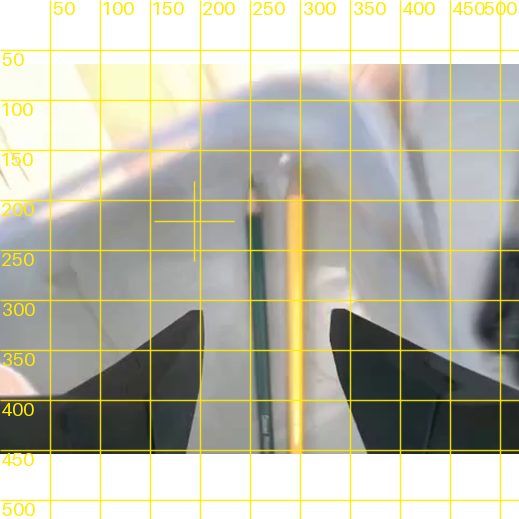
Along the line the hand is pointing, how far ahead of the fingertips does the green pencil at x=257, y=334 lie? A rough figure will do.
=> around 6 cm
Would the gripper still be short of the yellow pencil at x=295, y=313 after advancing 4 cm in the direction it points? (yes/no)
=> yes
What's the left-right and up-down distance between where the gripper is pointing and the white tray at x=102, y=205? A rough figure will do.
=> left: 7 cm and up: 2 cm
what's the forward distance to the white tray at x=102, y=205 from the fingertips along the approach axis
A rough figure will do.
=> around 7 cm
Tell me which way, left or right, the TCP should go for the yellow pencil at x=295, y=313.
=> right
